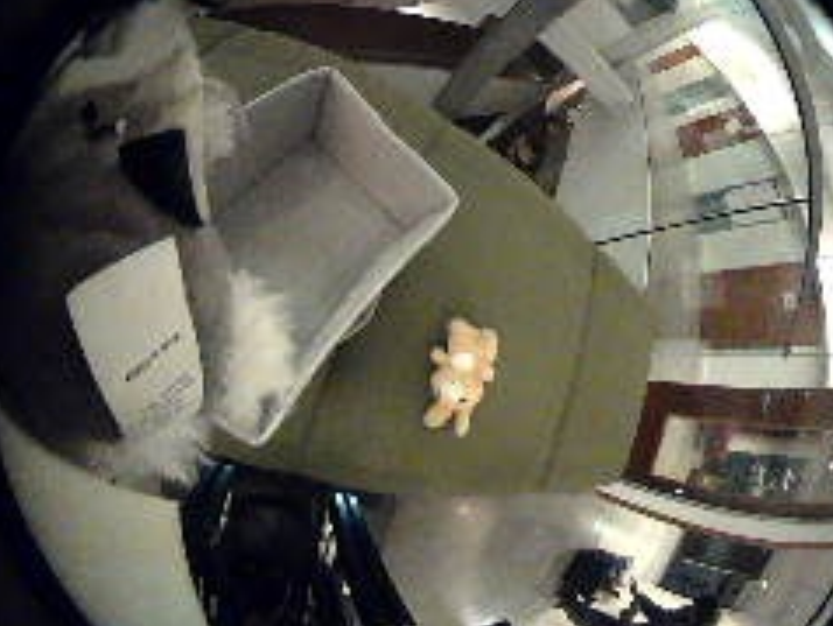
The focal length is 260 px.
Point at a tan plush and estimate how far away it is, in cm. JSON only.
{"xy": [463, 372], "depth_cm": 39.3}
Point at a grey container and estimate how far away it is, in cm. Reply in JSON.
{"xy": [330, 201], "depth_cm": 34.7}
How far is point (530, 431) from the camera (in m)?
0.56
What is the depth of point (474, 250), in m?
0.49
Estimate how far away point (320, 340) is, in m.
0.26
